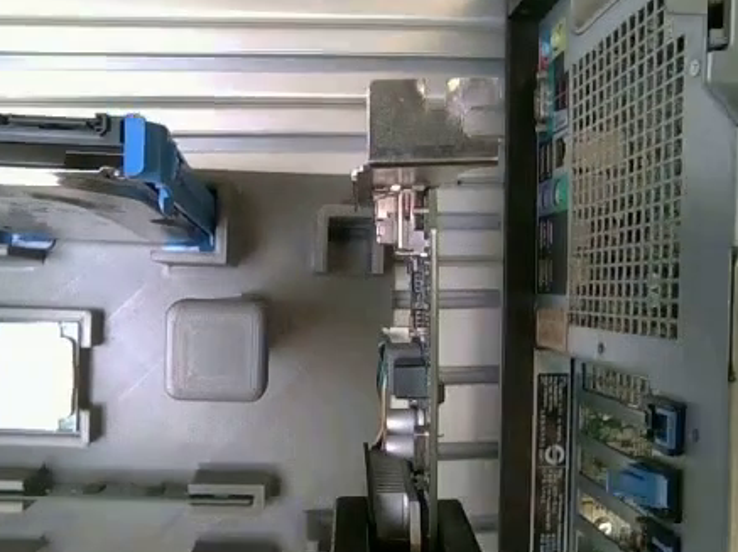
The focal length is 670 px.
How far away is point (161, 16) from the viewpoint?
0.335 metres

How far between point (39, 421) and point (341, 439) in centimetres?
14.4

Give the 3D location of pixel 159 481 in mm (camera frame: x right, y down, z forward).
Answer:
(-103, 102, 319)

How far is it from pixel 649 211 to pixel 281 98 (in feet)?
0.629

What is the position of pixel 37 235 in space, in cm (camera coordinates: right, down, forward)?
(-15.5, -1.9, 30.6)

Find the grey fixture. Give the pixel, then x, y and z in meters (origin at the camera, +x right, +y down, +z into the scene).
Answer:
(298, 409), at (-0.036, 0.067, 0.330)

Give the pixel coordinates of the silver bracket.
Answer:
[433, 120]

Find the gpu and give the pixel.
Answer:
[407,390]

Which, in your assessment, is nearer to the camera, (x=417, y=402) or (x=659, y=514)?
(x=417, y=402)

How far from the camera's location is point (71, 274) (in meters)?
0.320

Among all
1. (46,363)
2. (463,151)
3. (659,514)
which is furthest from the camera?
(46,363)

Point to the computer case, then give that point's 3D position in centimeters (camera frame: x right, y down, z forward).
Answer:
(622, 188), at (9.2, -3.2, 24.7)

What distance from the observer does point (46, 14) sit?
0.331 metres

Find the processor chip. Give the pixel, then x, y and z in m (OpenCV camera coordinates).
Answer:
(27,377), at (-0.159, 0.047, 0.301)

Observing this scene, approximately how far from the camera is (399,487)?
137mm

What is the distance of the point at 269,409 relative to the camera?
32.8cm

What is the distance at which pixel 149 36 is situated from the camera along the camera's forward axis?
335mm

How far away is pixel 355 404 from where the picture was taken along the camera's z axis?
1.094 ft

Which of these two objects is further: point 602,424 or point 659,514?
point 602,424

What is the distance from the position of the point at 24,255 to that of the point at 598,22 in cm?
27.1

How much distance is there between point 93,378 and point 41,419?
0.098ft

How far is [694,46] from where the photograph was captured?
199mm
